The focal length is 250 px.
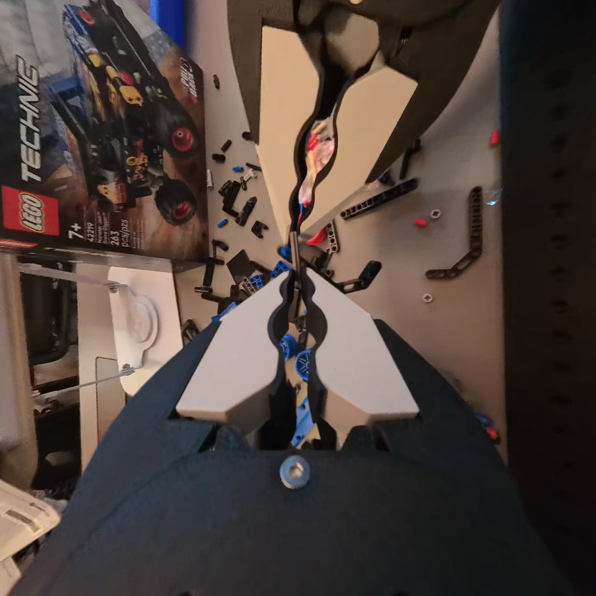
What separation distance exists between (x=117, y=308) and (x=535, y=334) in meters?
0.537

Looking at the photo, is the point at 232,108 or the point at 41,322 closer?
the point at 232,108

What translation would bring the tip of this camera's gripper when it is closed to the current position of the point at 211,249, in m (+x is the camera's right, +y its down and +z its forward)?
(-0.115, -0.049, 0.182)

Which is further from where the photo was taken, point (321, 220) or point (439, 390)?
point (321, 220)

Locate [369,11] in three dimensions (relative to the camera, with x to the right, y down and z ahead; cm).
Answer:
(2.4, -9.4, 8.2)

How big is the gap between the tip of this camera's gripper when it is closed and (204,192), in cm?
24.9

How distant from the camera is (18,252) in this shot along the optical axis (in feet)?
0.700

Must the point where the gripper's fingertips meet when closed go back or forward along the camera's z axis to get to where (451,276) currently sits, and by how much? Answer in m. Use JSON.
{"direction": "forward", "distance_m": 0.055}

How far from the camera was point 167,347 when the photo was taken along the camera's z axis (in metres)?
0.373

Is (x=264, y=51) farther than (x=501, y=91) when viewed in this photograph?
No

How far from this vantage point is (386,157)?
0.113 m

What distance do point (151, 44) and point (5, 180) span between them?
219mm

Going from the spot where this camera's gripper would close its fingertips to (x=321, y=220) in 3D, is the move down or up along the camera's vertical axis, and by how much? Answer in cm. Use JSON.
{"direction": "up", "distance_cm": 2.9}

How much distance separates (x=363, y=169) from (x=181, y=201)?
25.3 centimetres

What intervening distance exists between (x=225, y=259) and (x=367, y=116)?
0.253m

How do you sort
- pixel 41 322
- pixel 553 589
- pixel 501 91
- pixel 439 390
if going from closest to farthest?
pixel 553 589
pixel 439 390
pixel 501 91
pixel 41 322

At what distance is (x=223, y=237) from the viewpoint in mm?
324

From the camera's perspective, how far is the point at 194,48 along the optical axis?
342mm

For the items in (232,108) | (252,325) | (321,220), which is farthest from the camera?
(232,108)

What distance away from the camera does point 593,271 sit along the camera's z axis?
159mm

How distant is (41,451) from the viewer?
155.8 cm

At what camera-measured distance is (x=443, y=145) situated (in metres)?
0.212

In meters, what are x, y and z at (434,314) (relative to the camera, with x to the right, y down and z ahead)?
(0.119, 0.014, 0.217)

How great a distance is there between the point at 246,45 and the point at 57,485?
8.230ft

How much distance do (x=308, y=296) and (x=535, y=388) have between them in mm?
183

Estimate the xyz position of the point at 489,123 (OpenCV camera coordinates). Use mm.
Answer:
(151, -138, 198)

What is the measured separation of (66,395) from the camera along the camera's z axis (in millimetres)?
1916
